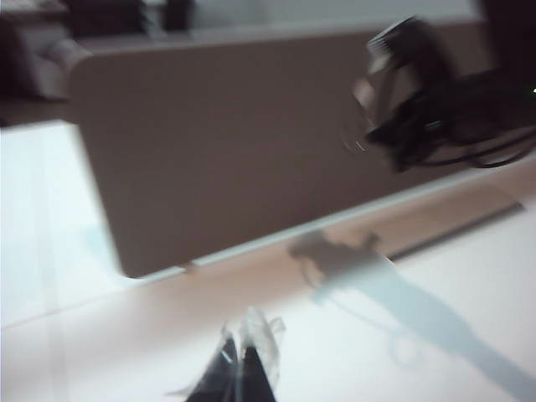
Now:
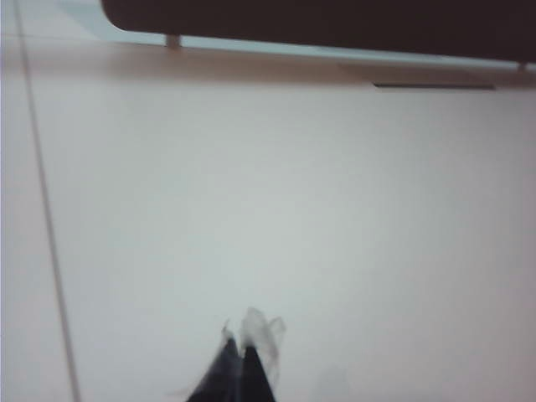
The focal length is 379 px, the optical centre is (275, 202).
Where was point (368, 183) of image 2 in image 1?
out of view
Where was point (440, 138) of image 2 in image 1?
[466, 342]
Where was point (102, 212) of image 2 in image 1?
out of view
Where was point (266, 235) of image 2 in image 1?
out of view
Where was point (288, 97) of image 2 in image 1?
[299, 320]
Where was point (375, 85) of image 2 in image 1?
[389, 258]
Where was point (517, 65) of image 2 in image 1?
out of view
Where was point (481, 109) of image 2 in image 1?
[507, 259]
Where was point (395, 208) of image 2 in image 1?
out of view
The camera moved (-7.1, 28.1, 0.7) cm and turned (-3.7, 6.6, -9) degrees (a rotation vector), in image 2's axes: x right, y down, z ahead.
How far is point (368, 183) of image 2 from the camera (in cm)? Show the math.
Match in image 1: out of view, so can't triangulate
Depth ≈ 40.8 cm
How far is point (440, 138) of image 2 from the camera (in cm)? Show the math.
Match in image 1: (466, 342)
Lens distortion: small
Without the rotation = (466, 342) rotated by (3.7, -6.6, 9) degrees = (390, 332)
Disparity in y = 332 − 138 = 194 px
Pixels from centre = 332 − 202 = 130 px
Depth = (focal length × move down − pixels from centre × move ahead) ÷ disparity = (379 × 28.1 − 130 × 0.7) ÷ 194 = (10649.9 − 91) ÷ 194 = 10558.9 ÷ 194 = 54.4 cm
